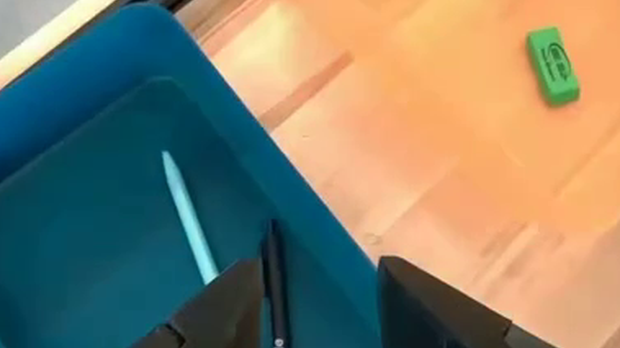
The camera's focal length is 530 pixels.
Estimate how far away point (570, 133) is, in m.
0.328
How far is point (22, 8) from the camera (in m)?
1.218
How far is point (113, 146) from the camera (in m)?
0.309
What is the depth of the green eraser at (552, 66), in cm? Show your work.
True size ≈ 4.9 cm
Opposite edges: (539, 30), (566, 104)
Apparent size = √((566 - 539)² + (104 - 30)²) = 79 px
Depth = focal length × true size / apparent size = 530 × 4.9 / 79 = 32.9 cm
